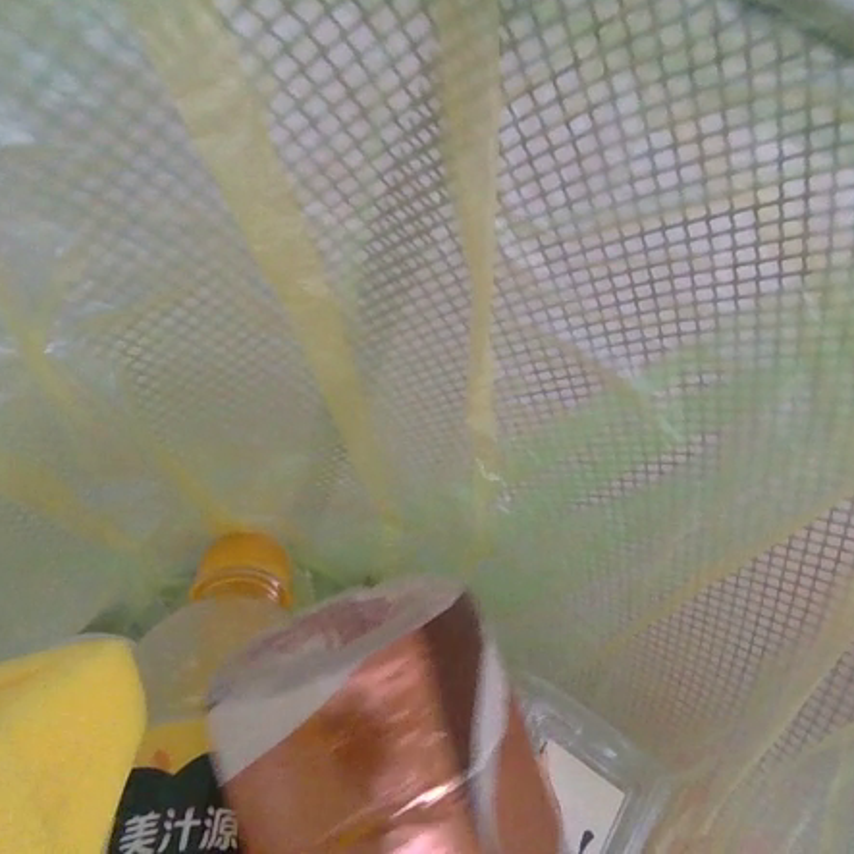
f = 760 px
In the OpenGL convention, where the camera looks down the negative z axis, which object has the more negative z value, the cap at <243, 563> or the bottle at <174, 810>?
the cap
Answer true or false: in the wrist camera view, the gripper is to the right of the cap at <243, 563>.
true
